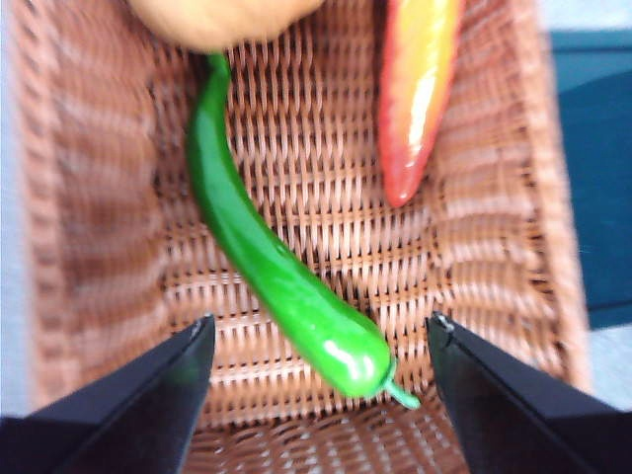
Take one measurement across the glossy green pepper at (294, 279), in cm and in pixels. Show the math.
Actual size ≈ 14.6 cm
Edge pixels: (195, 104), (361, 397)
Size in pixels = sqrt((361 - 195)^2 + (397 - 104)^2) = 337 px
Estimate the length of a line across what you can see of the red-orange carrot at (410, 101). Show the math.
Actual size ≈ 3.1 cm
Edge pixels: (380, 98), (446, 105)
Size in pixels = sqrt((446 - 380)^2 + (105 - 98)^2) = 66 px
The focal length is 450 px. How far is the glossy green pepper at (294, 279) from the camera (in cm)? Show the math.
Distance from the camera = focal length * actual size / size in pixels = 450 * 14.6 / 337 = 19.5 cm
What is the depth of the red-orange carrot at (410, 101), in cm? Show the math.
Distance from the camera = focal length * actual size / size in pixels = 450 * 3.1 / 66 = 21.1 cm
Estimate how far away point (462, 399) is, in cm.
10.7
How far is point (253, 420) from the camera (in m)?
0.207
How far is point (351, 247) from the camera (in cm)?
22.1
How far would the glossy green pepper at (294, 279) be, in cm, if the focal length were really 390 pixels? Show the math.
Distance from the camera = focal length * actual size / size in pixels = 390 * 14.6 / 337 = 16.9 cm
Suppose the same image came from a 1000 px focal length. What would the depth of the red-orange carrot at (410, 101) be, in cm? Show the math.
Distance from the camera = focal length * actual size / size in pixels = 1000 * 3.1 / 66 = 47.0 cm
